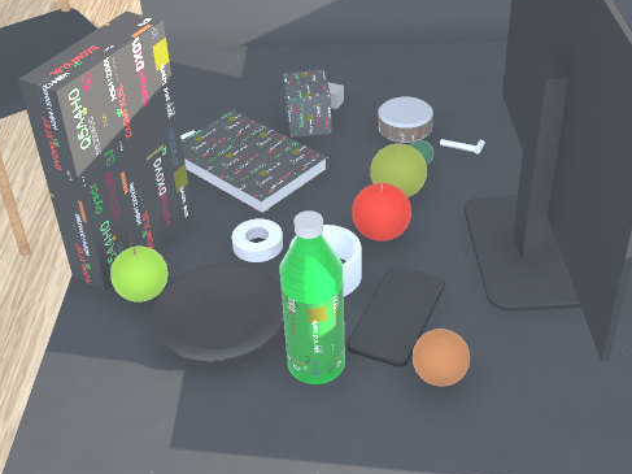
(1) Check whether the distance from the camera to the book located at (x=251, y=161) exceeds 10 feet. Answer yes or no.
Solution: no
(2) distance from camera to the ball located at (x=440, y=357), in feet? Round it. Spell it out.
Solution: three feet
(3) The can located at (x=405, y=120) vs the spot at pixel (x=400, y=277), which is nearer the lens?
Solution: the spot at pixel (x=400, y=277)
(4) the spot at pixel (x=88, y=214) vs the spot at pixel (x=335, y=157), which is further away
Solution: the spot at pixel (x=335, y=157)
(5) What's the difference between how far the spot at pixel (x=11, y=95) is and how far the spot at pixel (x=129, y=149) is from the camera, in feet? Round it. Spell it out.
Solution: four feet
(6) From where this photo was taken, how far away is the spot at pixel (x=517, y=53), in feet? Round it. Spell it out.
Solution: four feet
